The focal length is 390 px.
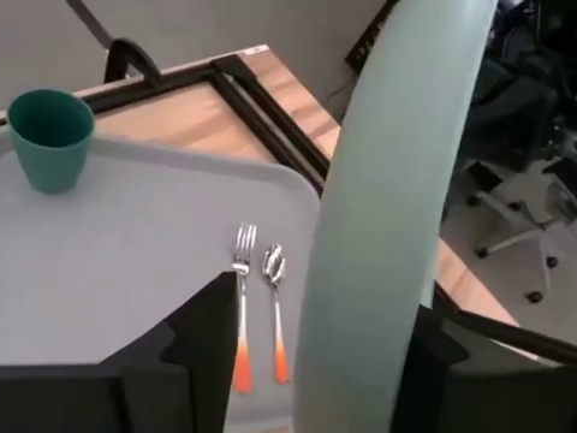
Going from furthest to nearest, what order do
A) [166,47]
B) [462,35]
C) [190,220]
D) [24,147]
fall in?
[166,47] > [190,220] > [24,147] > [462,35]

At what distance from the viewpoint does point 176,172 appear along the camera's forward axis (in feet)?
1.730

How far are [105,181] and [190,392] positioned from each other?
47.2cm

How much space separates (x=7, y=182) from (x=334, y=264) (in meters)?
0.469

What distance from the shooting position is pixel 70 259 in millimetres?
406

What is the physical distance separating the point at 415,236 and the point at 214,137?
1.829 feet

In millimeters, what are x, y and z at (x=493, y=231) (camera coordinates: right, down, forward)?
(1159, 87, 2319)

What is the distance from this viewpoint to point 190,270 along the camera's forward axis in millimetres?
469

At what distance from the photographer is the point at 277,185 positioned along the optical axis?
1.981 ft

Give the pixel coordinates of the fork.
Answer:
(244, 271)

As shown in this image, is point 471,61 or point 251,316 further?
point 251,316

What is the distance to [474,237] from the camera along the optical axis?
2.192 m

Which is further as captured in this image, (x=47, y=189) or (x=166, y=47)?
(x=166, y=47)

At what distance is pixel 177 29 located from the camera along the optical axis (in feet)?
6.222

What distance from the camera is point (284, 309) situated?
1.662 ft

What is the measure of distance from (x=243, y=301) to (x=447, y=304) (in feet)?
1.074

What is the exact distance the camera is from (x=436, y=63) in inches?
2.87

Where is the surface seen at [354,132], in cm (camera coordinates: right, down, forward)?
(1.2, -1.6, 7.7)
